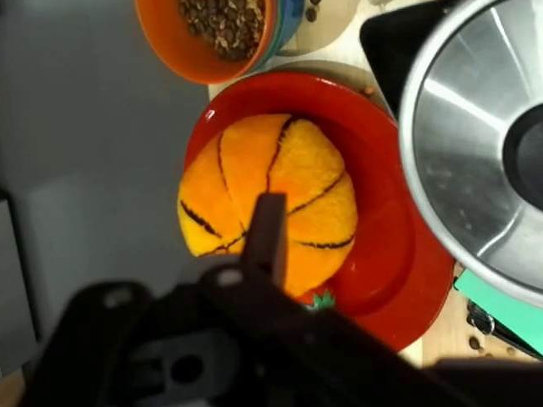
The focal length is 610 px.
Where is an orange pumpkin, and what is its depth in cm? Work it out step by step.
Location: (310, 183)
Endpoints: (192, 163), (355, 231)
Size in the image = sqrt((355 - 192)^2 + (231 - 163)^2) = 177 px
True size ≈ 13.1 cm
Depth = focal length * true size / size in the image = 610 * 13.1 / 177 = 45.1 cm
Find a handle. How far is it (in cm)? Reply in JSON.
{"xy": [406, 48], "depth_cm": 21.7}
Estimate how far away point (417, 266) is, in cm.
47.3
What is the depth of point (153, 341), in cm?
10.5
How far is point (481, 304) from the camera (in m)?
0.434
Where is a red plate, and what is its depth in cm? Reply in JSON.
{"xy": [394, 267], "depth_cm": 49.7}
